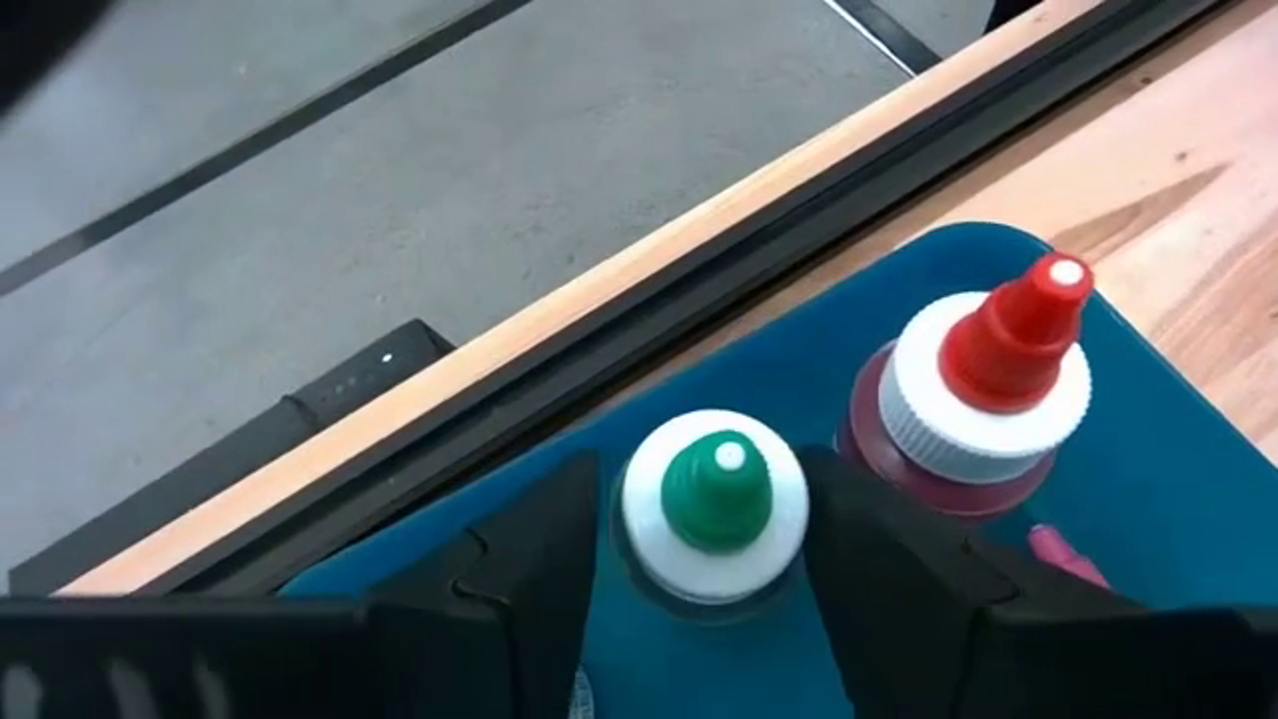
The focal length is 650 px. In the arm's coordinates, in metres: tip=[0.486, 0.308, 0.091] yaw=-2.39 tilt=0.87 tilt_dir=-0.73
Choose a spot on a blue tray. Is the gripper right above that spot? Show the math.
Blue tray: at (1155, 496)
Spot straight below the gripper: (703, 480)
Error right in the picture ~ 0.094 m
Error up in the picture ~ 0.005 m, after correcting for the viewing angle (in raw pixels, the point is below the landing spot)
Picture right, in the arm's axes = (cos(yaw), sin(yaw)) = (cos(-2.39), sin(-2.39)) = (-0.731, -0.683)
Picture up, in the arm's axes = (-sin(yaw), cos(yaw)) = (0.683, -0.731)
Move = error right * picture right + error up * picture up = 0.094 * (-0.731, -0.683) + 0.005 * (0.683, -0.731) = (-0.065, -0.068) m
New position = tip + move = (0.486, 0.308) + (-0.065, -0.068) = (0.421, 0.240) m
Length of the move = sqrt((-0.065)**2 + (-0.068)**2) = 0.094 m
Lined up (within 0.02 m)? 0.094 >= 0.02, so no
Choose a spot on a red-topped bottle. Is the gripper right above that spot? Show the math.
Red-topped bottle: at (973, 390)
Spot straight below the gripper: (703, 480)
Error right in the picture ~ 0.037 m
Error up in the picture ~ 0.003 m
Picture right, in the arm's axes = (cos(yaw), sin(yaw)) = (cos(-2.39), sin(-2.39)) = (-0.731, -0.683)
Picture up, in the arm's axes = (-sin(yaw), cos(yaw)) = (0.683, -0.731)
Move = error right * picture right + error up * picture up = 0.037 * (-0.731, -0.683) + 0.003 * (0.683, -0.731) = (-0.025, -0.027) m
New position = tip + move = (0.486, 0.308) + (-0.025, -0.027) = (0.461, 0.281) m
Length of the move = sqrt((-0.025)**2 + (-0.027)**2) = 0.037 m
Lined up (within 0.02 m)? 0.037 >= 0.02, so no
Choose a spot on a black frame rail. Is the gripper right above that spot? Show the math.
Black frame rail: at (544, 390)
Spot straight below the gripper: (703, 480)
Error right in the picture ~ -0.046 m
Error up in the picture ~ 0.050 m
Picture right, in the arm's axes = (cos(yaw), sin(yaw)) = (cos(-2.39), sin(-2.39)) = (-0.731, -0.683)
Picture up, in the arm's axes = (-sin(yaw), cos(yaw)) = (0.683, -0.731)
Move = error right * picture right + error up * picture up = -0.046 * (-0.731, -0.683) + 0.050 * (0.683, -0.731) = (0.068, -0.005) m
New position = tip + move = (0.486, 0.308) + (0.068, -0.005) = (0.554, 0.303) m
Length of the move = sqrt(0.068**2 + (-0.005)**2) = 0.068 m
Lined up (within 0.02 m)? 0.068 >= 0.02, so no
